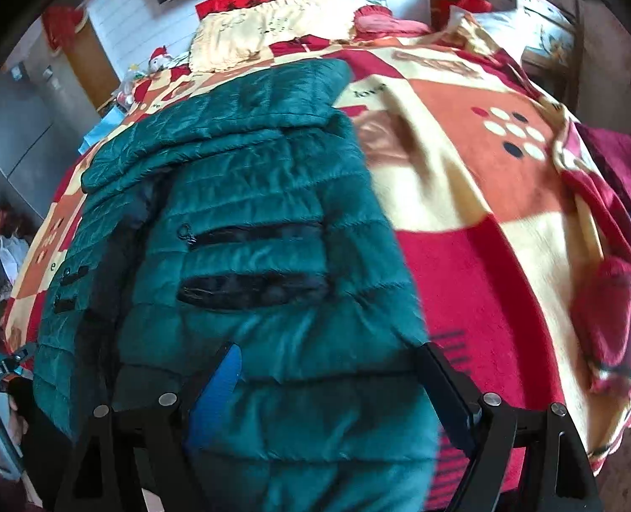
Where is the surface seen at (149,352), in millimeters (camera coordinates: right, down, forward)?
(-112, 61, 137)

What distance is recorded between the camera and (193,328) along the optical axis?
0.145 meters

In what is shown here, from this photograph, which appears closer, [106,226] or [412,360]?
[412,360]

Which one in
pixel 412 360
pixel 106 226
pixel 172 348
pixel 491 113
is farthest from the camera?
pixel 491 113

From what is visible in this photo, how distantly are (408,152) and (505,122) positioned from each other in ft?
0.683

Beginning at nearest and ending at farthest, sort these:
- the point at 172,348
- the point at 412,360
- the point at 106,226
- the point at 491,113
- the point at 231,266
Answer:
1. the point at 412,360
2. the point at 172,348
3. the point at 231,266
4. the point at 106,226
5. the point at 491,113

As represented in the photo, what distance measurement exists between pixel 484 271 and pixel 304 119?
0.223 meters

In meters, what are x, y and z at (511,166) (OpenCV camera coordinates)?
(0.214, -0.105, 0.213)

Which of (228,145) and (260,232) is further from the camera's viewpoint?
(228,145)

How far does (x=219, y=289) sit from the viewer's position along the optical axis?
15.9 cm

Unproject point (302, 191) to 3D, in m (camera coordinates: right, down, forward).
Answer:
(-0.010, -0.050, 0.193)

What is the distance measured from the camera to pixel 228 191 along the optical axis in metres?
0.215

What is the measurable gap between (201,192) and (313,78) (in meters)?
0.198

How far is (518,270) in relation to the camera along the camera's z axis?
0.140 metres

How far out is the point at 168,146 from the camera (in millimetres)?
263

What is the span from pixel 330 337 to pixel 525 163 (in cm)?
29.7

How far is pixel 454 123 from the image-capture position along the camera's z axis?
26.9 cm

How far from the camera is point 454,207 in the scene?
0.189m

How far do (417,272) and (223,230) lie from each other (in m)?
0.145

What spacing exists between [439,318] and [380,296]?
0.049m

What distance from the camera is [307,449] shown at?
0.307 ft

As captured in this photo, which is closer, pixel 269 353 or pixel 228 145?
pixel 269 353

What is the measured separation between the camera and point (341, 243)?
15.9 cm
